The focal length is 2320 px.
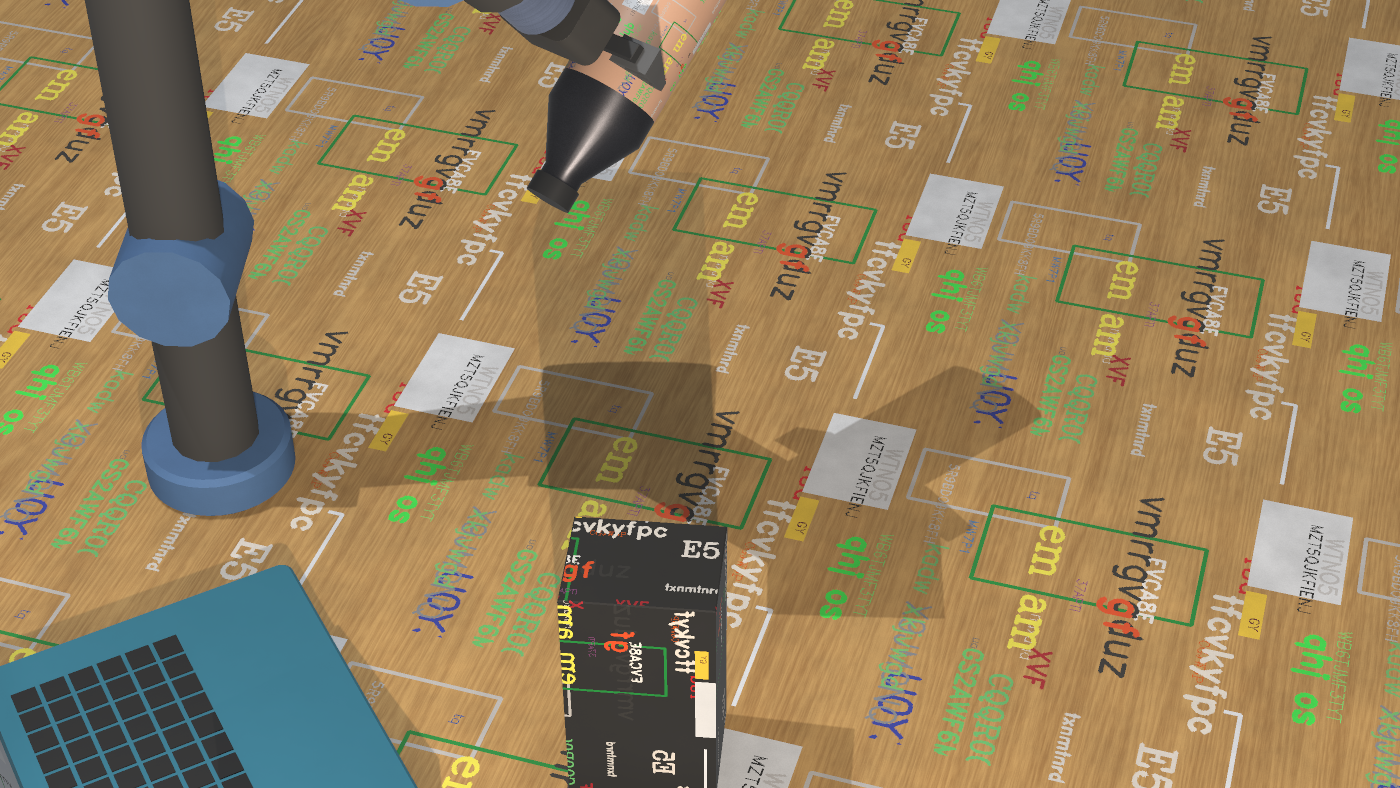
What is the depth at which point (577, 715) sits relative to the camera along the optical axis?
140.4cm

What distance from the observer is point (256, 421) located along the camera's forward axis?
1640 millimetres

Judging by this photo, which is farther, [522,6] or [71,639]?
[71,639]

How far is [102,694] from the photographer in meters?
1.494

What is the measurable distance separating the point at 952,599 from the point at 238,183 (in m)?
0.734

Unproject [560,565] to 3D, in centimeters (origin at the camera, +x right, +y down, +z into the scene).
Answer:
(-9.6, 11.8, 159.7)

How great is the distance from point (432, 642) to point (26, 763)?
268 mm

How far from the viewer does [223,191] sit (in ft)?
5.086

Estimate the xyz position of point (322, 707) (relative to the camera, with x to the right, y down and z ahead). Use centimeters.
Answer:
(-24.2, 20.1, 148.6)

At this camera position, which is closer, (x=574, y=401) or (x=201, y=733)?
(x=201, y=733)

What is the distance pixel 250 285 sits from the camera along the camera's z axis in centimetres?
183.1

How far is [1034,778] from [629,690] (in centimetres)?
27.0

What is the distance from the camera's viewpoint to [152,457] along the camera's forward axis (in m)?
1.630

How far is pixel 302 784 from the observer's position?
4.720ft

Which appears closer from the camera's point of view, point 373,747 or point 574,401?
point 373,747

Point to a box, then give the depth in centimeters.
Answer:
[644, 653], 136.1 centimeters

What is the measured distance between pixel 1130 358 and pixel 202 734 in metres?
0.745

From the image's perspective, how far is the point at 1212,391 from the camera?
173.1cm
